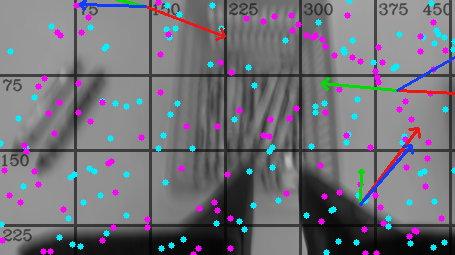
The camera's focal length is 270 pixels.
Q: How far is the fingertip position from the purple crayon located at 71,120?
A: about 19.3 cm
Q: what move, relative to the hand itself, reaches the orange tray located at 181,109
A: 6.1 cm to the left, 0.8 cm up and 8.4 cm forward
